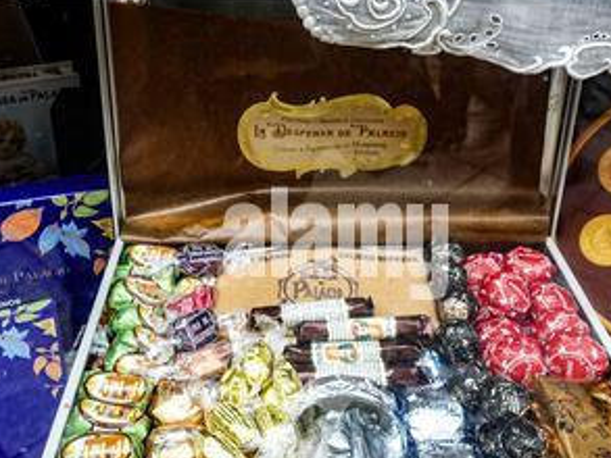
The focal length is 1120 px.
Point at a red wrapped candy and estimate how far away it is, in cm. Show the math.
Pixel: (516, 359)
Opposite edges: (482, 352), (545, 365)
Size in pixels = sqrt((545 - 482)^2 + (365 - 352)^2) = 64 px
True size: about 4.2 cm
Distance from the camera = focal length * true size / size in pixels = 1120 * 4.2 / 64 = 73.5 cm
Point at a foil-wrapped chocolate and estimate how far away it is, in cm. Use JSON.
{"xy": [603, 450], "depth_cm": 68.0}
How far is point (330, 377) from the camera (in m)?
0.718
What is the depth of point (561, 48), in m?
0.536
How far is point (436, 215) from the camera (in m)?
0.845
